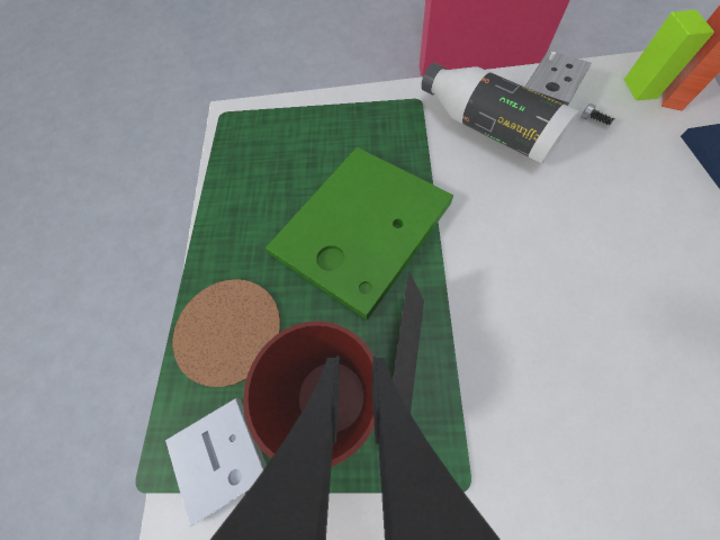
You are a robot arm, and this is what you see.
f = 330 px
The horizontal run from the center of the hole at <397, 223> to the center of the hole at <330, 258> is 7.3 cm.
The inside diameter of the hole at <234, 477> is 1.0 cm.
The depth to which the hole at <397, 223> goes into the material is 1.0 cm.
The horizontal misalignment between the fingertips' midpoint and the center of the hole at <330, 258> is 12.7 cm.
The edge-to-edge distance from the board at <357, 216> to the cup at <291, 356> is 3.8 cm.
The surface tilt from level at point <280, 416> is 81°.
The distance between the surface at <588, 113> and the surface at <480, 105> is 13.4 cm.
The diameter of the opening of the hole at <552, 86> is 1.5 cm.
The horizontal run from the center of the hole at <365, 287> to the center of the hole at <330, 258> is 4.4 cm.
